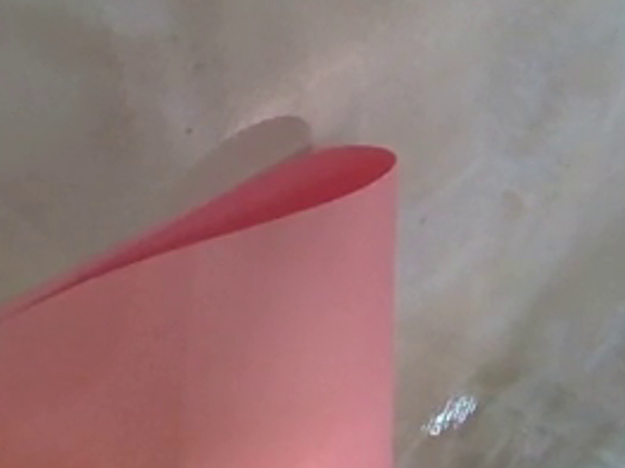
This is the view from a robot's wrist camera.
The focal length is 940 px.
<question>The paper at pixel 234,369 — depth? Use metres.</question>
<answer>0.090 metres</answer>
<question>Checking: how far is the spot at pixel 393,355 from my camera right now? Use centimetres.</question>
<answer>11.4 centimetres</answer>
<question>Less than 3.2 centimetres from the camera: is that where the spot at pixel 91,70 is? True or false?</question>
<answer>False</answer>
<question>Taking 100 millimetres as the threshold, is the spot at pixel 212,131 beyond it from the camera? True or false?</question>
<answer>False</answer>
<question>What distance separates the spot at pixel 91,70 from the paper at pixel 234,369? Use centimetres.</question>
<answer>3.5 centimetres</answer>
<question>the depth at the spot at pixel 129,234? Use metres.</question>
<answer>0.076 metres</answer>
